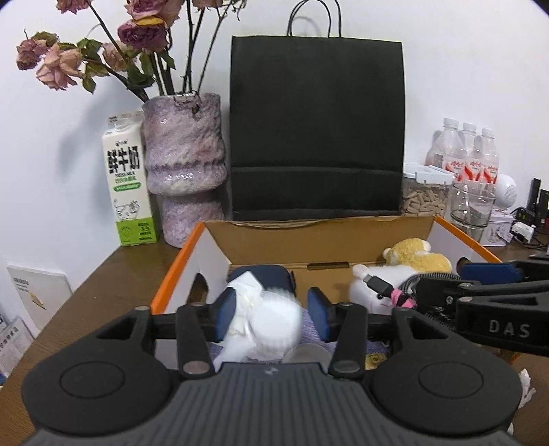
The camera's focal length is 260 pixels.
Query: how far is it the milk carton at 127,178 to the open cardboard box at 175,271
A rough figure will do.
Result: 0.26 m
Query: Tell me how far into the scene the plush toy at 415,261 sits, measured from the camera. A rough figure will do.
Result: 0.24 m
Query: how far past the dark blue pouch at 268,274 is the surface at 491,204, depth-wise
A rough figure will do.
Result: 0.11 m
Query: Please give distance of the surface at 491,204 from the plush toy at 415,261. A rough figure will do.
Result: 0.34 m
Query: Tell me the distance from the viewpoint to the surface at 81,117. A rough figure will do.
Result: 0.41 m
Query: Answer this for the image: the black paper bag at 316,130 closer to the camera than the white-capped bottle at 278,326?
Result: No
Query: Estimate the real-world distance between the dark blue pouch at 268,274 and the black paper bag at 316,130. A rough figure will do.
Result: 0.21 m
